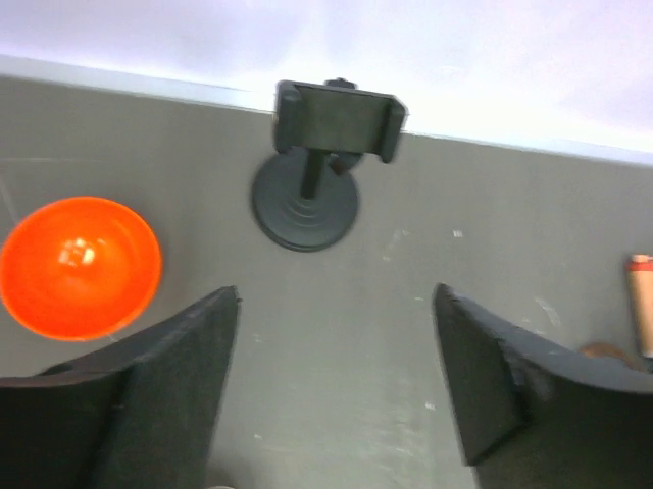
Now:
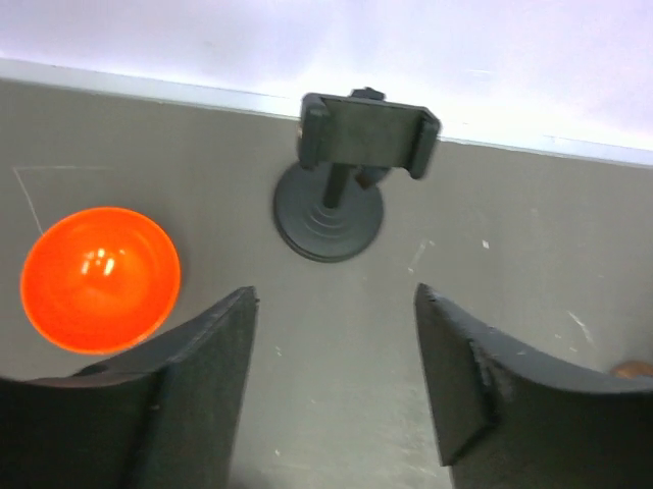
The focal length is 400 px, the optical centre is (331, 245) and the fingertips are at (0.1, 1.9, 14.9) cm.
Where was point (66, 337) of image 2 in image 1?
[46, 325]
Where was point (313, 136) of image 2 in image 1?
[287, 120]
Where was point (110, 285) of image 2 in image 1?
[89, 274]
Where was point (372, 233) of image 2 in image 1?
[349, 222]
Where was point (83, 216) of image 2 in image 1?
[60, 206]
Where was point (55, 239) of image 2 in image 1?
[32, 229]
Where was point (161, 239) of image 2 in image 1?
[141, 228]
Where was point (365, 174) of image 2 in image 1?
[339, 161]
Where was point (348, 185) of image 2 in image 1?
[324, 175]
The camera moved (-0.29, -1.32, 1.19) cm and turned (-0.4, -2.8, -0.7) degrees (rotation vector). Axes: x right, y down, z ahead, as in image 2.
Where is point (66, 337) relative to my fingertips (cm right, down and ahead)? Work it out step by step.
Match in image 1: (46, 325)
Lens distortion: small
With the camera's turn undone = (46, 325) rotated by (0.4, 2.8, 0.7) degrees = (74, 316)
Disparity in y = 316 - 337 = -21 px
Pixels from centre = 316 - 245 = 71 px
Depth = (focal length · move down - pixels from centre · move ahead) / disparity = (400 · (-1.32) - 71 · 1.19) / (-21) = (-528 - 84.49) / (-21) = -612.49 / (-21) = 29.2 cm
Right of the camera ≈ -19.7 cm
Down from the camera ≈ 6.8 cm
Offset = (right, down, depth) - fingertips = (-19.7, 6.8, 29.2) - (0.1, 1.9, 14.9) = (-19.8, 4.9, 14.3) cm
Would the fingertips close on that exact spot? no
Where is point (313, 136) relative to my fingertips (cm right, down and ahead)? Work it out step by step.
Match in image 1: (287, 120)
Lens distortion: small
With the camera's turn undone = (287, 120) rotated by (0.4, 2.8, 0.7) degrees = (308, 117)
Disparity in y = 117 - 136 = -19 px
Pixels from centre = 117 - 245 = -128 px
Depth = (focal length · move down - pixels from centre · move ahead) / disparity = (400 · (-1.32) - (-128) · 1.19) / (-19) = (-528 - (-152.32)) / (-19) = -375.68 / (-19) = 19.8 cm
Right of the camera = (x - centre x) · depth / focal length = (313 - 331) · 19.8 / 400 = -0.9 cm
Down from the camera = (y - centre y) · depth / focal length = (136 - 245) · 19.8 / 400 = -5.4 cm
Offset = (right, down, depth) - fingertips = (-0.9, -5.4, 19.8) - (0.1, 1.9, 14.9) = (-1.0, -7.3, 4.9) cm
Would the fingertips close on that exact spot? no
